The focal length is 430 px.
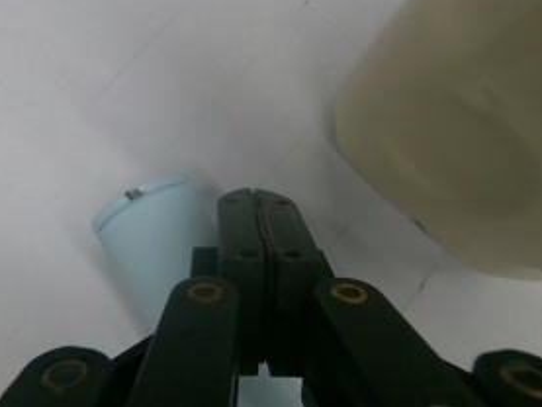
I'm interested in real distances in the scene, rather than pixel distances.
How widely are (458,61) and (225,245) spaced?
51 mm

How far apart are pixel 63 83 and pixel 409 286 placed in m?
0.131

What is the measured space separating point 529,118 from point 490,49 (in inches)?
0.52

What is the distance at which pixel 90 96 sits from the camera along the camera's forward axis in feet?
0.437

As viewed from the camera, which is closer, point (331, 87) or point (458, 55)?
point (458, 55)

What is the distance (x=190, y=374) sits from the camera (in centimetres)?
5.2

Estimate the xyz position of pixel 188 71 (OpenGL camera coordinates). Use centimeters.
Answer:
(-2.8, 4.4, -14.0)

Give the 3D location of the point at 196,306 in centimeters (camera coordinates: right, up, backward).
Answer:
(-1.2, -1.6, -6.7)

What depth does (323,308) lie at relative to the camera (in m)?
0.067

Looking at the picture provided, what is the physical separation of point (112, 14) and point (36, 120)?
4.4 cm

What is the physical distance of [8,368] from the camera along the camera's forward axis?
11.8cm

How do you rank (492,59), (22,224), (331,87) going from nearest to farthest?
(492,59) → (22,224) → (331,87)

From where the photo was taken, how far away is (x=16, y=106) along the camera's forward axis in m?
0.129

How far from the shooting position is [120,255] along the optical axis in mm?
93

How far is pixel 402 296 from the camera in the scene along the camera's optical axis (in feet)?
0.469

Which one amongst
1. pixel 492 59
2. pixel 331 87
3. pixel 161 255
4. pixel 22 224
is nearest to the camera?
pixel 492 59

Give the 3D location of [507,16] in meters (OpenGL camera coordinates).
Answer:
(0.032, 0.026, -0.064)

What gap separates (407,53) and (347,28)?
7.1 cm

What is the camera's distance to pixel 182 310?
0.066 metres

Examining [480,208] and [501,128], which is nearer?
[501,128]

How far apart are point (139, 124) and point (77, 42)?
0.035 metres

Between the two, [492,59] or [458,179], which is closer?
[492,59]

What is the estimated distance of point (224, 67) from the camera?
0.468 feet
